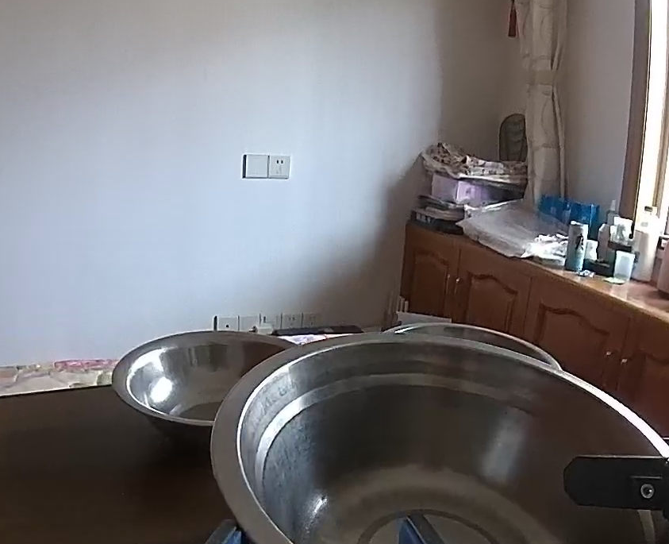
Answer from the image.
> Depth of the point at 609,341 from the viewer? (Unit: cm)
142.3 cm
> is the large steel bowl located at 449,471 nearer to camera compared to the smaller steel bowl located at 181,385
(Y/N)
Y
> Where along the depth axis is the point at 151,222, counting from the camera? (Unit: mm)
2146 mm
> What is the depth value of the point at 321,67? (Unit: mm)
2235 mm
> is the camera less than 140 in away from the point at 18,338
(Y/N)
Y
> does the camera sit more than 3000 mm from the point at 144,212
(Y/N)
N
